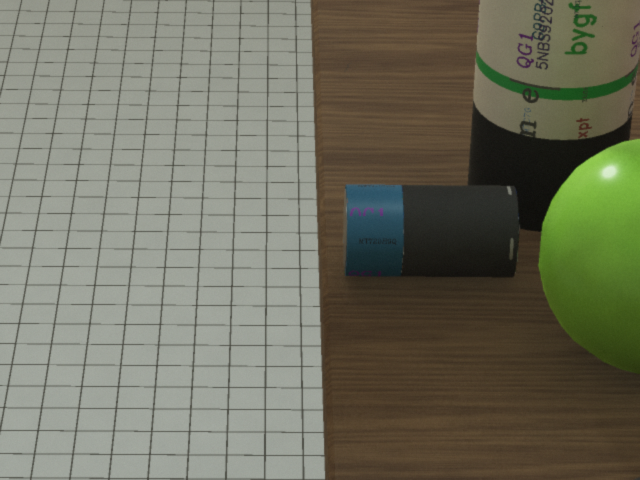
**Question:** Please report the distance between the lens and point (456, 194). In mm, please. Roughly is fine. Leave out the unit.
**Answer:** 771

**Question:** For point (531, 221) and point (208, 210), which is farther from the camera?
**Answer:** point (208, 210)

**Question:** Along the viewing direction, how far away is the battery near (430, 230) (mm)? Roughly is fine. Leave out the unit.
**Answer:** 764

**Question:** Need depth of point (579, 332) from the camera. In mm, please. Roughly is fine. Leave out the unit.
**Answer:** 715

**Question:** From this vantage point, how far off is point (382, 255) (mm)? Roughly is fine. Leave out the unit.
**Answer:** 766

**Question:** please estimate depth for point (634, 222)
In mm, please. Roughly is fine. Leave out the unit.
**Answer:** 693

